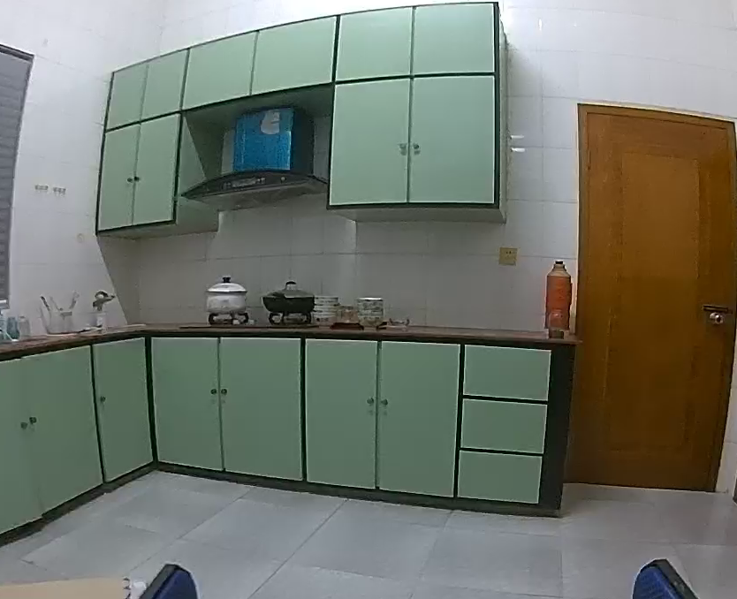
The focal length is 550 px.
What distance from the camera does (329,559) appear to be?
180.6 centimetres

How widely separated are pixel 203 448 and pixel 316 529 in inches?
35.73

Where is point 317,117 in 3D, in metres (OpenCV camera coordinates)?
(-0.300, -1.058, 3.002)

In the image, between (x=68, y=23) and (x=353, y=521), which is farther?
(x=68, y=23)

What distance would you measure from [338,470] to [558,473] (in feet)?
3.314

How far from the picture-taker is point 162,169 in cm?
288.5

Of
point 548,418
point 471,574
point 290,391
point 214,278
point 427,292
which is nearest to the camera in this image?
point 471,574

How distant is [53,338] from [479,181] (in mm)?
2074

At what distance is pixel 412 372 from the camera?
2335 mm

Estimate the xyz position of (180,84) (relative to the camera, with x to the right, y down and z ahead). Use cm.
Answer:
(-108.6, -128.7, 286.3)

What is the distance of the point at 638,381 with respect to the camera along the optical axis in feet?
8.352

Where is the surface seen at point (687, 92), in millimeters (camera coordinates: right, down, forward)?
(1688, -1243, 2485)

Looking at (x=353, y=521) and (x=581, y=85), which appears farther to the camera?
(x=581, y=85)

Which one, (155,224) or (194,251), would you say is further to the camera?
(194,251)

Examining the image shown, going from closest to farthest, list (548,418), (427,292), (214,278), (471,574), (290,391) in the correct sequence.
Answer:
(471,574) < (548,418) < (290,391) < (427,292) < (214,278)

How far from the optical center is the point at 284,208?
312.5 cm

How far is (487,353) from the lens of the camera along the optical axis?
2.238m

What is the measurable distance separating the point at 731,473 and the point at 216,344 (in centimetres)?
278.1

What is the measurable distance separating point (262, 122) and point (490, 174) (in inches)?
50.72

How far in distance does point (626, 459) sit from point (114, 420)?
266.9cm

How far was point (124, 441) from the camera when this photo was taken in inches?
100.35

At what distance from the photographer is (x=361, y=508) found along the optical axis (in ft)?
7.570

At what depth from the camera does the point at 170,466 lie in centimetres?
276.6
